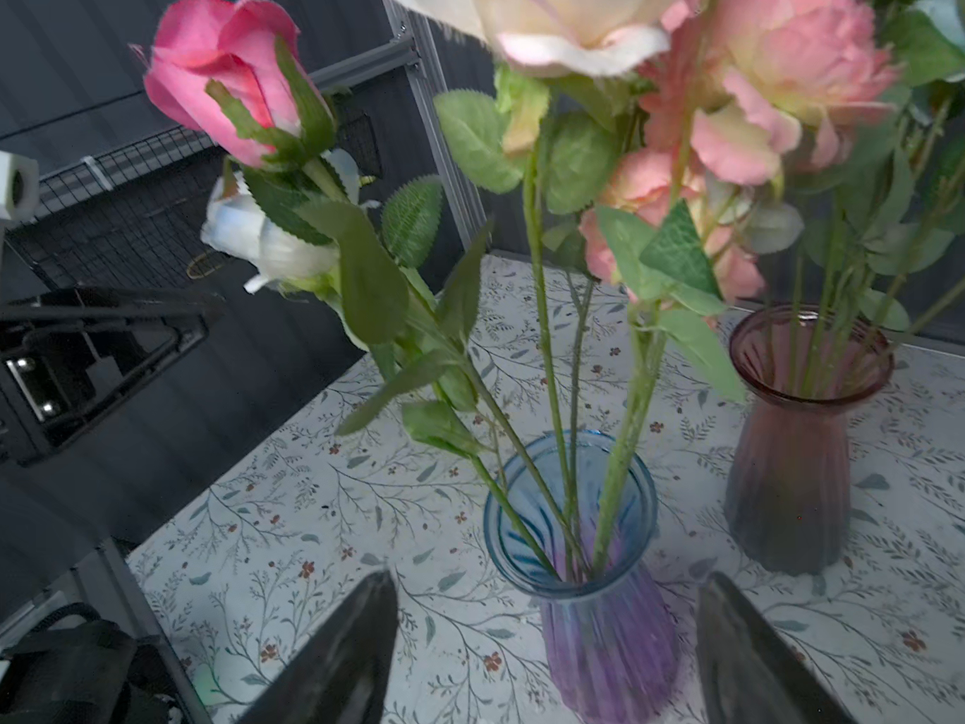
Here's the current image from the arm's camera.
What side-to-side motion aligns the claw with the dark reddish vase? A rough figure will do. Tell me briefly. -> Roughly 7 inches to the right.
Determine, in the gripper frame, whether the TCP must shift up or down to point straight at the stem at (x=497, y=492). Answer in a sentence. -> It's down in the gripper's frame.
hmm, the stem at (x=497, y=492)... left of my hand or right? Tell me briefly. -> Going by the photo, left.
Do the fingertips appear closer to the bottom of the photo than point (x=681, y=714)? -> No.
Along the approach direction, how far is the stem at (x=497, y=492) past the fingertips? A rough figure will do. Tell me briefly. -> 6 inches in the pointing direction.
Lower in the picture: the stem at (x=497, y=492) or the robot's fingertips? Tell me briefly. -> In the picture, the robot's fingertips appear lower than the stem at (x=497, y=492).
